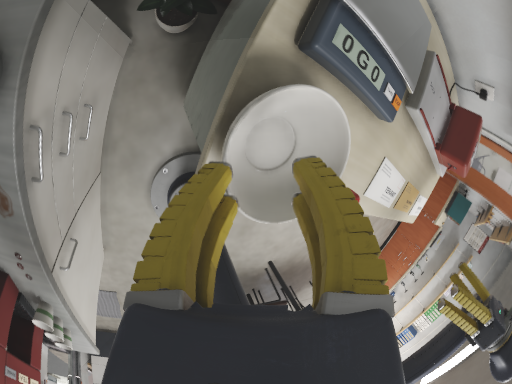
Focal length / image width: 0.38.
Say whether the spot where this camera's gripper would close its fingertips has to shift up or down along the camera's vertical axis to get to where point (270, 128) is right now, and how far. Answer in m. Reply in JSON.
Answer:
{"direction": "up", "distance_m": 0.072}

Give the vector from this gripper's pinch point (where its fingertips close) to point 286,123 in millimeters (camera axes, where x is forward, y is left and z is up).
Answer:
(80, -31, 80)

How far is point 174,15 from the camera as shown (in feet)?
1.700

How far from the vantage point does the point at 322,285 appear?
6.4 cm

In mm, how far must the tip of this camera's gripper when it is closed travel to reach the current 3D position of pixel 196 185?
53

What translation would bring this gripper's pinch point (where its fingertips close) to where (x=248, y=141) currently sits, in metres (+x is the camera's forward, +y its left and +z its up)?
(0.074, 0.014, 0.055)

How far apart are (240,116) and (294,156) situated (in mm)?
125

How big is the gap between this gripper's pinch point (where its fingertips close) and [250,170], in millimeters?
91

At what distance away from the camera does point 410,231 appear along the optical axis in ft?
9.162

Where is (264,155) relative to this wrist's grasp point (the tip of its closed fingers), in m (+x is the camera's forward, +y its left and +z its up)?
(0.092, -0.005, 0.042)

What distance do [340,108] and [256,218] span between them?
14.3cm

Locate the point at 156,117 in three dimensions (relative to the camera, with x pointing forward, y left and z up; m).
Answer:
(0.861, 0.507, 0.380)

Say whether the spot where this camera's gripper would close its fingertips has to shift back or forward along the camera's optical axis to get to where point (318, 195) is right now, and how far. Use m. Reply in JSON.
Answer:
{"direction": "back", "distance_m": 0.049}

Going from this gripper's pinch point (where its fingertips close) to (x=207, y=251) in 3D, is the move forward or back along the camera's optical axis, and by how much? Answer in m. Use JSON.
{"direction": "back", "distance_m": 0.035}

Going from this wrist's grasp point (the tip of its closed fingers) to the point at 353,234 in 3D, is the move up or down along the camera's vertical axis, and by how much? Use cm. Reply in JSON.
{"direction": "down", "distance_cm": 2.1}

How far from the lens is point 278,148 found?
0.790 ft

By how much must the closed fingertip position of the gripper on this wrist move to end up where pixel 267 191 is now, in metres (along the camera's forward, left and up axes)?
(0.096, -0.009, -0.003)

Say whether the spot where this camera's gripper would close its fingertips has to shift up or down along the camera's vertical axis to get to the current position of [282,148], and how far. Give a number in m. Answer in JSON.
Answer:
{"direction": "up", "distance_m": 0.052}

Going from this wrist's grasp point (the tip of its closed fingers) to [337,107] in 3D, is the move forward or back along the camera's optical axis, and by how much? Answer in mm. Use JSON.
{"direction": "forward", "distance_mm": 26}

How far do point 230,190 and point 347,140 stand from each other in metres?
0.141
